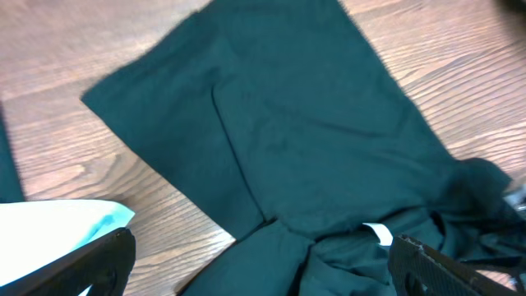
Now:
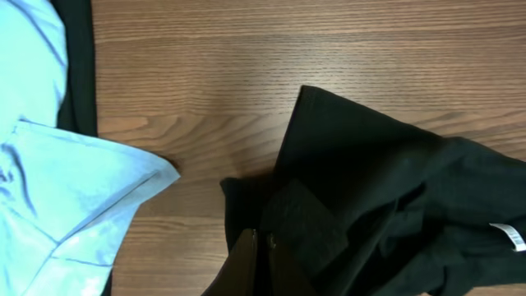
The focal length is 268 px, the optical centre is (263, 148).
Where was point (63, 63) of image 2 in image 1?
out of view
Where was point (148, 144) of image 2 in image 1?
[90, 191]
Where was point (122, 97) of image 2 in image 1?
[48, 150]
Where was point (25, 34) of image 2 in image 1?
out of view
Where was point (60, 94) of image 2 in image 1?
out of view
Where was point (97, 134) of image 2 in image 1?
[25, 198]
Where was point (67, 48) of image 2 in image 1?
out of view
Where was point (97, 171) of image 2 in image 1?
[35, 238]
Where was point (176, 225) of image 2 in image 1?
[144, 268]
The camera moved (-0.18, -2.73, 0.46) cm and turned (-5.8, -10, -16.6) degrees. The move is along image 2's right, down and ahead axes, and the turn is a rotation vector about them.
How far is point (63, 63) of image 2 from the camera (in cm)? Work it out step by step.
Match in image 1: out of view, so can't triangulate
Depth by eye ≈ 29.4 cm
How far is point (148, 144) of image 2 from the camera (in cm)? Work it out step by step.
Match in image 1: (90, 191)
Lens distortion: small
With the camera's turn undone = (90, 191) rotated by (5.8, 10, 16.6) degrees = (149, 121)
Shift in y = 121 - 144 = -23 px
Pixels from centre = 121 - 148 = -27 px
Depth = (focal length × move down - pixels from centre × move ahead) / shift = (268 × (-2.73) - (-27) × 0.46) / (-23) = (-731.64 - (-12.42)) / (-23) = -719.22 / (-23) = 31.3 cm
